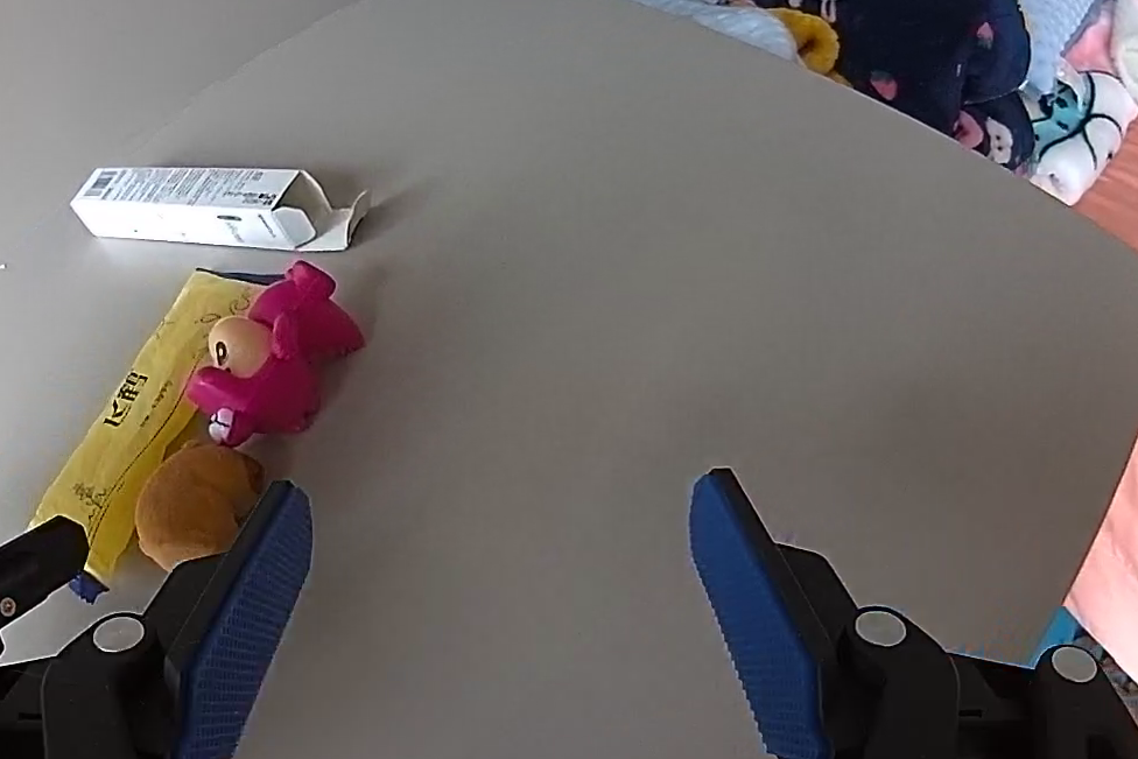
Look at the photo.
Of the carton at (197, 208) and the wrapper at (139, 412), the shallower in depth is the wrapper.
